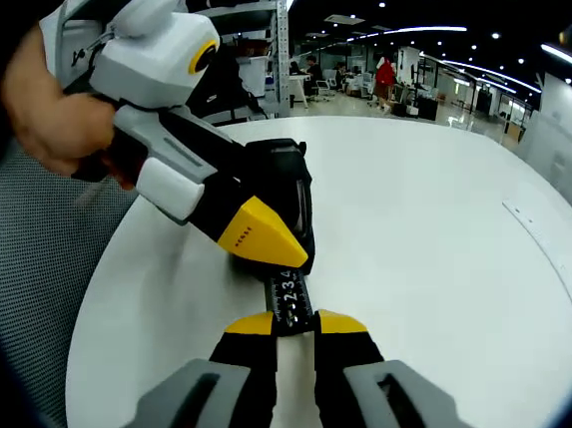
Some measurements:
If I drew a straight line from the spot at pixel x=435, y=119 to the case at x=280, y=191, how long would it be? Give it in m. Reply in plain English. approx 5.050 m
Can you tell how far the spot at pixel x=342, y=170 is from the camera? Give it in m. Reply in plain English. The depth is 0.290 m.
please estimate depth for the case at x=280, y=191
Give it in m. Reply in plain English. Roughly 0.130 m.
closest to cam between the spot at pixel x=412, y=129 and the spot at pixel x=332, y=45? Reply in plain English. I'd say the spot at pixel x=412, y=129.
